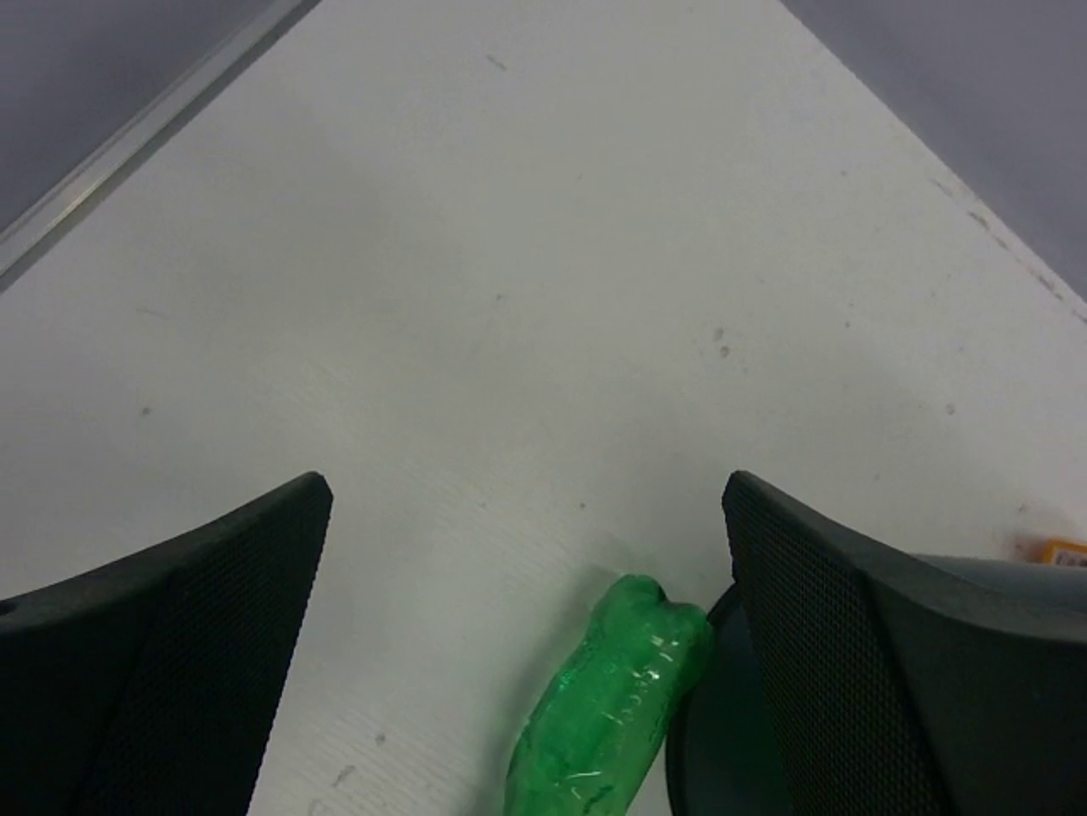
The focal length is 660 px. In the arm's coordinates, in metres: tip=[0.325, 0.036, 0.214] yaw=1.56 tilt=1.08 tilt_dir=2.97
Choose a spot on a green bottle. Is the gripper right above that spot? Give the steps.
Green bottle: pixel (603, 723)
Spot straight below the gripper: (416, 543)
Offset right in the image ≈ 0.084 m
Offset up in the image ≈ -0.082 m
Image right, in the arm's axes = (cos(yaw), sin(yaw)) = (cos(1.56), sin(1.56)) = (0.011, 1.000)
Image up, in the arm's axes = (-sin(yaw), cos(yaw)) = (-1.000, 0.011)
Move = offset right · image right + offset up · image up = 0.084 · (0.011, 1.000) + (-0.082) · (-1.000, 0.011) = (0.083, 0.083) m
New position = tip + move = (0.325, 0.036) + (0.083, 0.083) = (0.408, 0.119) m
Distance to move = √(0.083² + 0.083²) = 0.117 m
Lined up (within 0.02 m)? 0.117 ≥ 0.02, so no
